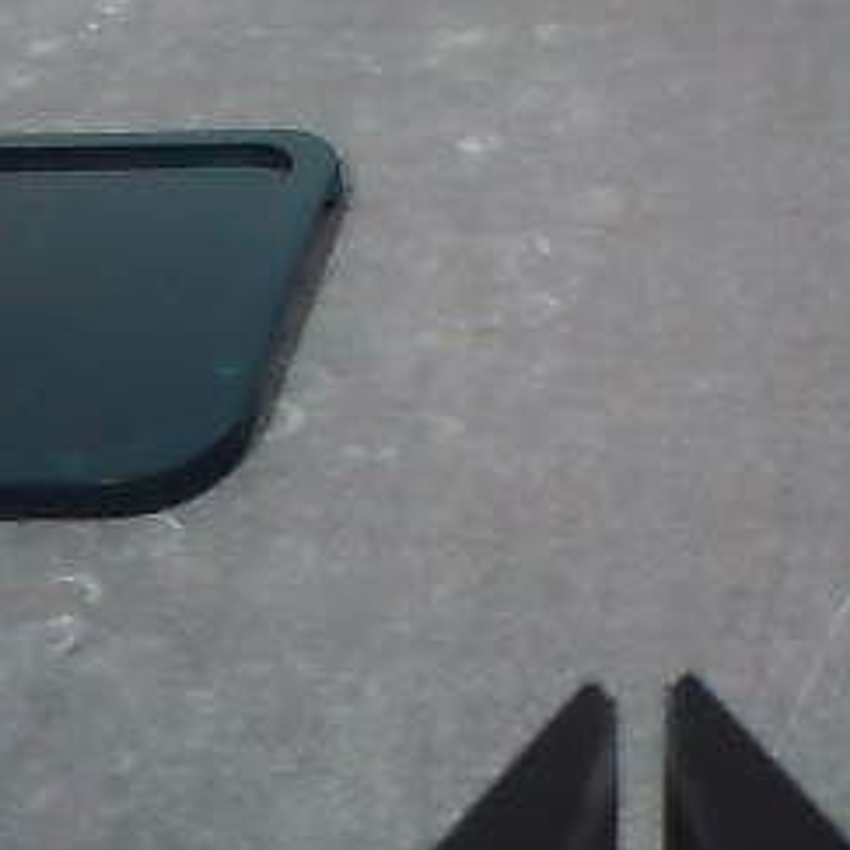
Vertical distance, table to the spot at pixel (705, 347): 0.0 inches
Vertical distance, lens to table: 8.1 inches
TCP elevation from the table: 4.4 inches
